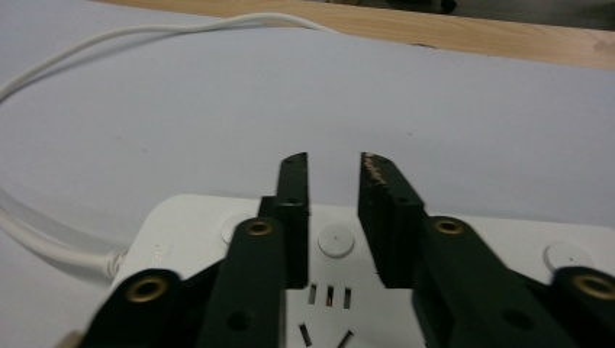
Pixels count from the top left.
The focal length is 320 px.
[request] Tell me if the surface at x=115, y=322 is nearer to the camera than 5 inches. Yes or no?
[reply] yes
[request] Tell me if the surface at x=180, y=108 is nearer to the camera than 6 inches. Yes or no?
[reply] no
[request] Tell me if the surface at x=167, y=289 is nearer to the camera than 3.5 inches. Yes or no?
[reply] yes
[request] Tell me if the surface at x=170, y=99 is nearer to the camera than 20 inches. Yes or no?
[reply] yes
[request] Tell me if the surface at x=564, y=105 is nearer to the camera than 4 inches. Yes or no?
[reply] no
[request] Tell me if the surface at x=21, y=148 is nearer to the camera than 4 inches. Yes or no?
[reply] no
